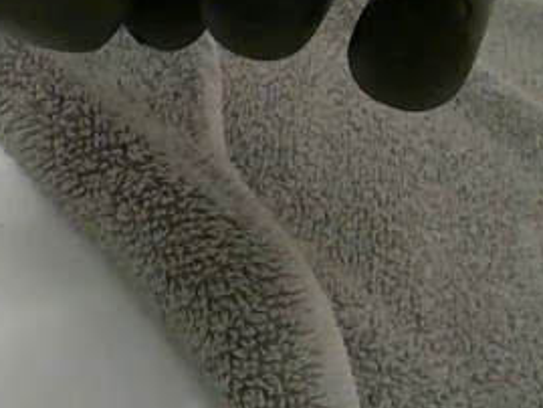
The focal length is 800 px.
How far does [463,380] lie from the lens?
0.727 feet

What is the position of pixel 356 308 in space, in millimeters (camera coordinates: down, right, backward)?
(27, 21, -218)

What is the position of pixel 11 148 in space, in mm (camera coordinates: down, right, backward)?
(-13, -62, -185)

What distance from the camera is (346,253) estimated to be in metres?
0.230

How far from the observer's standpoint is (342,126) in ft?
0.883

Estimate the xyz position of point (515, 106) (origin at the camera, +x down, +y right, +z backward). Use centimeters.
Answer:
(-4.1, 9.8, -33.7)

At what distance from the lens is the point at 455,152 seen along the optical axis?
29.5 cm

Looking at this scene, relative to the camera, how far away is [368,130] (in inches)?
10.85

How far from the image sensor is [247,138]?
0.787 ft

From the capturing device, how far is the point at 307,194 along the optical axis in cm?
23.8

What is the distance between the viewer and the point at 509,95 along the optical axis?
34.1 centimetres

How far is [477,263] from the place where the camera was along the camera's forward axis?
258 mm
